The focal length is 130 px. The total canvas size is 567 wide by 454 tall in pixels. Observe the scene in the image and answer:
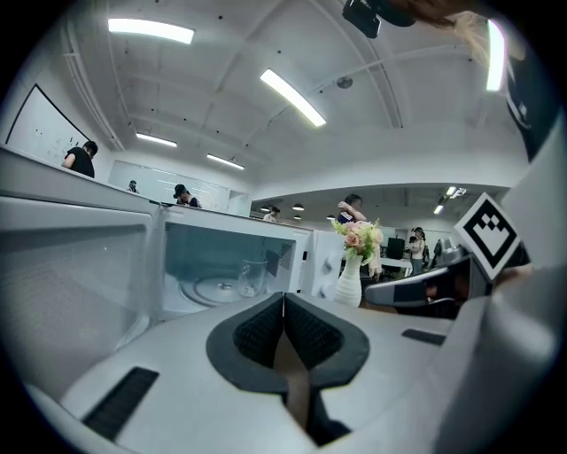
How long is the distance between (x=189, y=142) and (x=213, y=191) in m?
2.102

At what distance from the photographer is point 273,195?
4852 mm

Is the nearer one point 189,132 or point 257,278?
point 257,278

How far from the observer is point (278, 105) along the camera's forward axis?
2.516 metres

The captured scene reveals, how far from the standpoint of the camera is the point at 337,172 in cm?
304.3

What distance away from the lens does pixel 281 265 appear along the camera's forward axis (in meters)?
0.352

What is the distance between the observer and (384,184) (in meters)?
2.239

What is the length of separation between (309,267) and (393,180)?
2.924 meters

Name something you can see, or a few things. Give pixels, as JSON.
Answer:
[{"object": "clear glass cup", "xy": [252, 277]}]

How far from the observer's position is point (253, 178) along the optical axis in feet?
18.872

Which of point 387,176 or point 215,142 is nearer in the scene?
point 387,176

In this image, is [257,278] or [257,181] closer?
[257,278]

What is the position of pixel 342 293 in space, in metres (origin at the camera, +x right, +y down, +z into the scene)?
(0.194, 0.220, 0.390)

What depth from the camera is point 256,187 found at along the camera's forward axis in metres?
5.814

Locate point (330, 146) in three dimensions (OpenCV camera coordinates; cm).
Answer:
(127.9, -214.6, 315.9)

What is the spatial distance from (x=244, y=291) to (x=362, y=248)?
35.7cm

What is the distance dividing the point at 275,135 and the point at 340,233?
4341 millimetres

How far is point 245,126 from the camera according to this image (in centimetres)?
334.4
